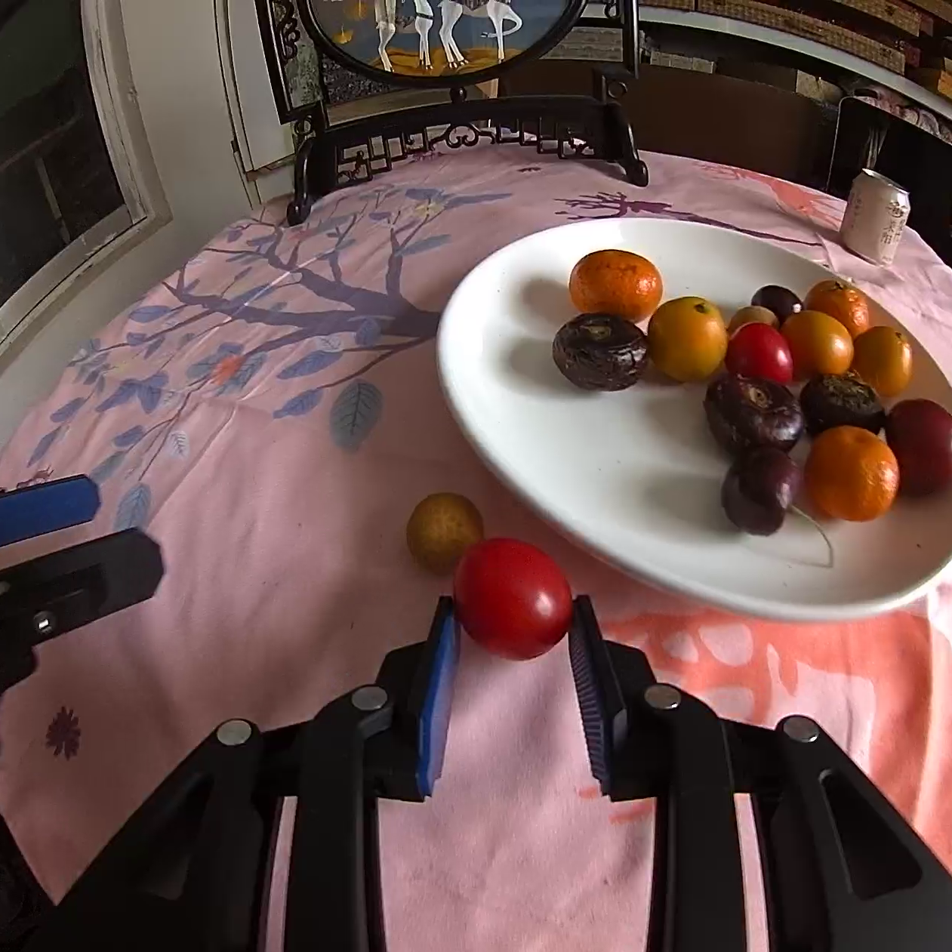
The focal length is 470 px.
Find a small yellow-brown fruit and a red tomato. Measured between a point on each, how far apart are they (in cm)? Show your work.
Small yellow-brown fruit: pixel (443, 531), depth ~ 14.0 cm
Red tomato: pixel (513, 597), depth ~ 10.7 cm
Gap in the image plane ~ 2.5 cm
Depth gap = 14.0 - 10.7 = 3.3 cm
Distance = sqrt(gap in the image plane**2 + depth gap**2) = sqrt(2.5**2 + 3.3**2) = 4.1 cm
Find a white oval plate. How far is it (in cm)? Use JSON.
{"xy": [562, 469], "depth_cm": 16.4}
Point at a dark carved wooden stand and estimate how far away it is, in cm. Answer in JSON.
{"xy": [464, 136], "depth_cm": 41.1}
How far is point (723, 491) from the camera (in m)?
0.14
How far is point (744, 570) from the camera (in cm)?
13.6
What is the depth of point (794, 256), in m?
0.23
